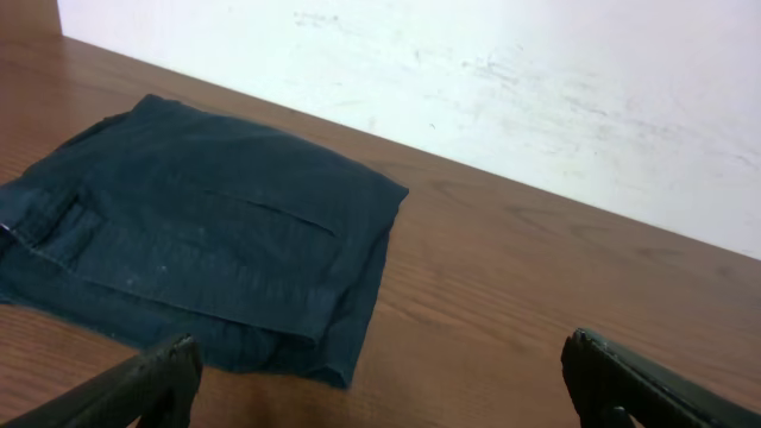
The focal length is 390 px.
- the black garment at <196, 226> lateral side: Left
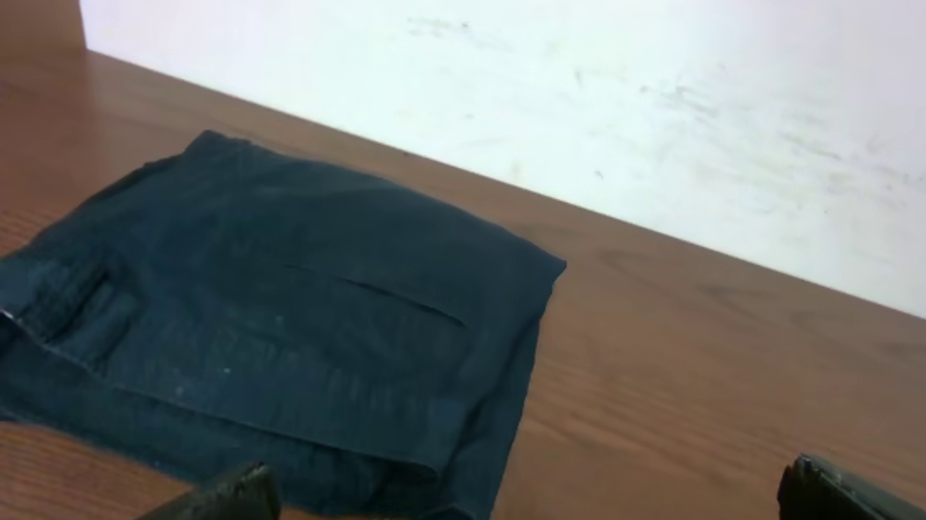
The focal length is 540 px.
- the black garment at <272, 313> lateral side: Left
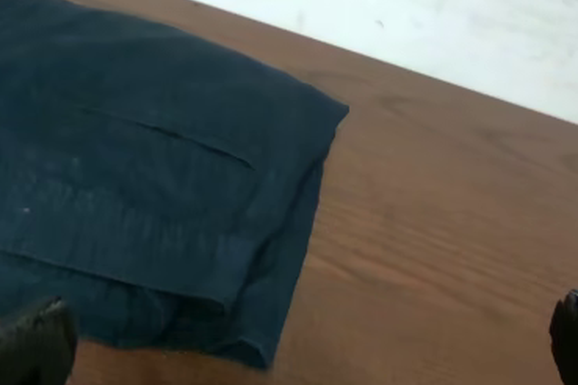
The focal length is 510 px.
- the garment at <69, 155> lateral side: Left
